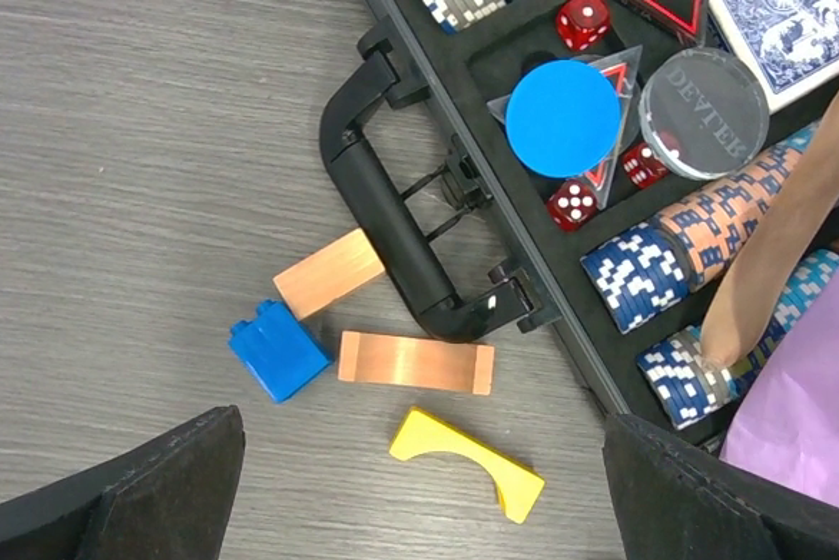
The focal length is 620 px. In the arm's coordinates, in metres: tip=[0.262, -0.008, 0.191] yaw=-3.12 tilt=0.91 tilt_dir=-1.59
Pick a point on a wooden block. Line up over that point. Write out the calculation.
Wooden block: at (337, 271)
Spot straight below the gripper: (409, 393)
Error right in the picture: about -0.036 m
Error up in the picture: about 0.061 m
Picture right, in the arm's axes = (cos(yaw), sin(yaw)) = (cos(-3.12), sin(-3.12)) = (-1.000, -0.022)
Picture up, in the arm's axes = (-sin(yaw), cos(yaw)) = (0.022, -1.000)
Move = error right * picture right + error up * picture up = -0.036 * (-1.000, -0.022) + 0.061 * (0.022, -1.000) = (0.037, -0.060) m
Goal = tip + move = (0.262, -0.008) + (0.037, -0.060) = (0.299, -0.068) m
Length of the move = sqrt(0.037^2 + (-0.060)^2) = 0.070 m
Lined up to begin with (within 0.02 m)? 0.070 >= 0.02, so no
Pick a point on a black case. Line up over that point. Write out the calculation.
Black case: at (430, 68)
Spot straight below the gripper: (409, 393)
Error right in the picture: about 0.008 m
Error up in the picture: about 0.147 m
Picture right, in the arm's axes = (cos(yaw), sin(yaw)) = (cos(-3.12), sin(-3.12)) = (-1.000, -0.022)
Picture up, in the arm's axes = (-sin(yaw), cos(yaw)) = (0.022, -1.000)
Move = error right * picture right + error up * picture up = 0.008 * (-1.000, -0.022) + 0.147 * (0.022, -1.000) = (-0.005, -0.147) m
Goal = tip + move = (0.262, -0.008) + (-0.005, -0.147) = (0.257, -0.155) m
Length of the move = sqrt((-0.005)^2 + (-0.147)^2) = 0.147 m
Lined up to begin with (within 0.02 m)? 0.147 >= 0.02, so no
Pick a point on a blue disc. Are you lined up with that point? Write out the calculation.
Blue disc: at (564, 113)
Spot straight below the gripper: (409, 393)
Error right in the picture: about 0.068 m
Error up in the picture: about 0.125 m
Picture right, in the arm's axes = (cos(yaw), sin(yaw)) = (cos(-3.12), sin(-3.12)) = (-1.000, -0.022)
Picture up, in the arm's axes = (-sin(yaw), cos(yaw)) = (0.022, -1.000)
Move = error right * picture right + error up * picture up = 0.068 * (-1.000, -0.022) + 0.125 * (0.022, -1.000) = (-0.065, -0.126) m
Goal = tip + move = (0.262, -0.008) + (-0.065, -0.126) = (0.197, -0.134) m
Length of the move = sqrt((-0.065)^2 + (-0.126)^2) = 0.142 m
Lined up (within 0.02 m)? 0.142 >= 0.02, so no
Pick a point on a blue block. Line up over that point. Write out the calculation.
Blue block: at (274, 347)
Spot straight below the gripper: (409, 393)
Error right in the picture: about -0.065 m
Error up in the picture: about 0.023 m
Picture right, in the arm's axes = (cos(yaw), sin(yaw)) = (cos(-3.12), sin(-3.12)) = (-1.000, -0.022)
Picture up, in the arm's axes = (-sin(yaw), cos(yaw)) = (0.022, -1.000)
Move = error right * picture right + error up * picture up = -0.065 * (-1.000, -0.022) + 0.023 * (0.022, -1.000) = (0.066, -0.022) m
Goal = tip + move = (0.262, -0.008) + (0.066, -0.022) = (0.328, -0.030) m
Length of the move = sqrt(0.066^2 + (-0.022)^2) = 0.070 m
Lined up to begin with (within 0.02 m)? 0.070 >= 0.02, so no
